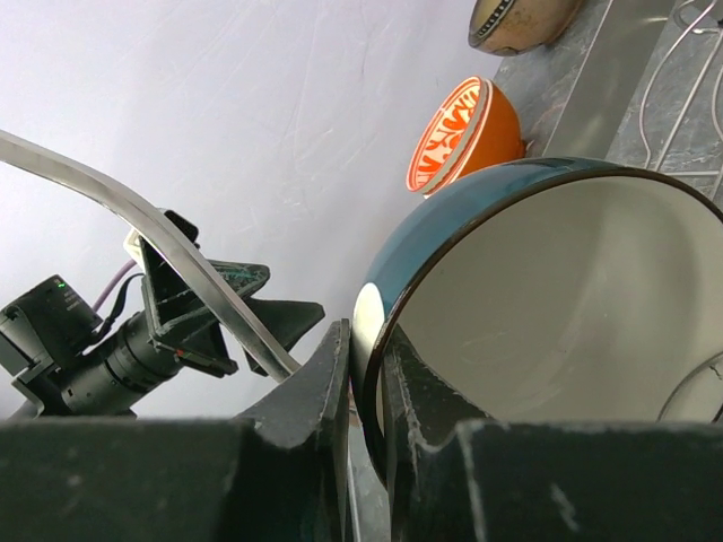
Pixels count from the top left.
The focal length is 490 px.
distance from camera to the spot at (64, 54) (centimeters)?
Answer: 59.3 cm, roughly.
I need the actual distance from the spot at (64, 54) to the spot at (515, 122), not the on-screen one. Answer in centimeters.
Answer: Somewhere around 53.8 cm.
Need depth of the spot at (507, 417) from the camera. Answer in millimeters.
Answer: I'd say 165 mm.
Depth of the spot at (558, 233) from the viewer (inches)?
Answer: I'd say 5.7 in.
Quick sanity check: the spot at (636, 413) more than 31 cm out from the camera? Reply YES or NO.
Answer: NO
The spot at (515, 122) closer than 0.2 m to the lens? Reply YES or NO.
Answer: NO
